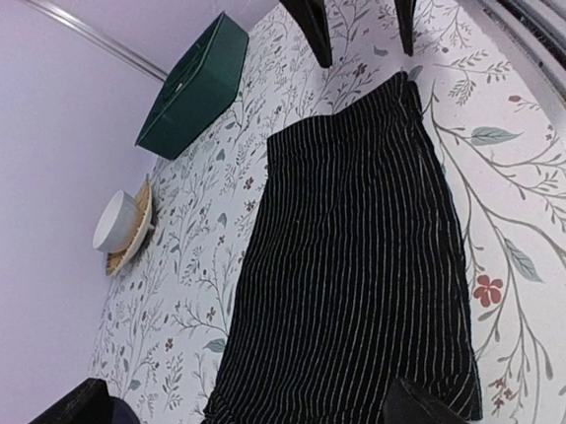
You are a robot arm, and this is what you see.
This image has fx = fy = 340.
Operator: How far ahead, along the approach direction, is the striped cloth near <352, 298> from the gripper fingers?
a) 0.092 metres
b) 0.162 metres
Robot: a) 0.092 metres
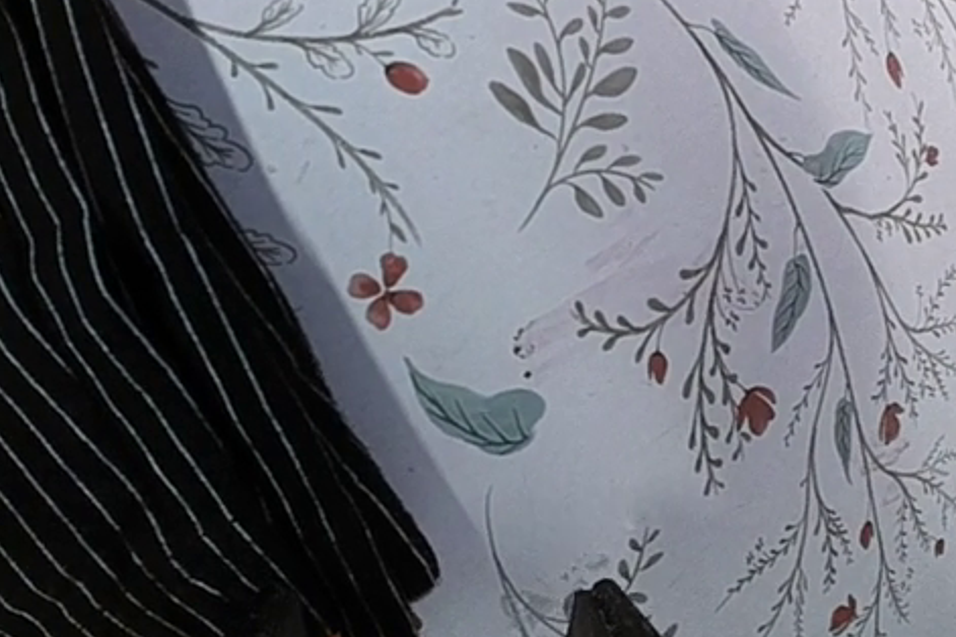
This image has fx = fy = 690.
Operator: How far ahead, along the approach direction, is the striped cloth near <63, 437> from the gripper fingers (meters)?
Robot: 0.015 metres
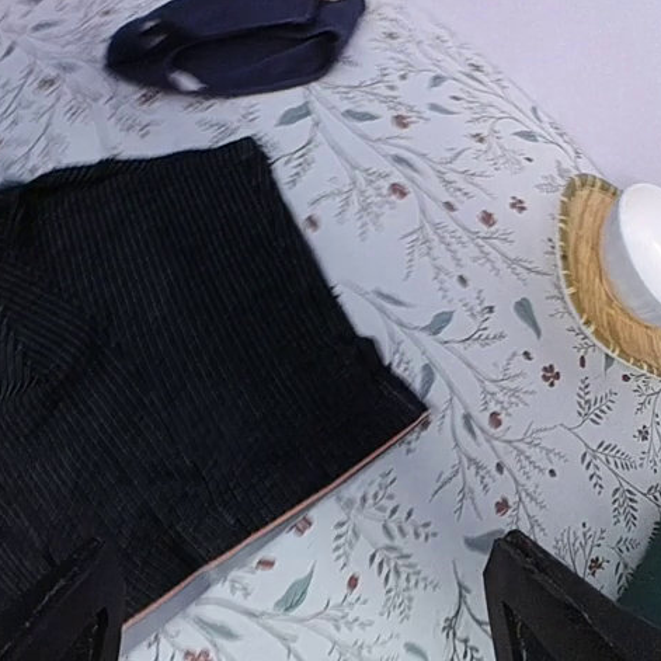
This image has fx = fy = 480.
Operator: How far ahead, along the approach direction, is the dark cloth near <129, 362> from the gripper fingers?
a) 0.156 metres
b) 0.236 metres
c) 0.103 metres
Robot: a) 0.156 metres
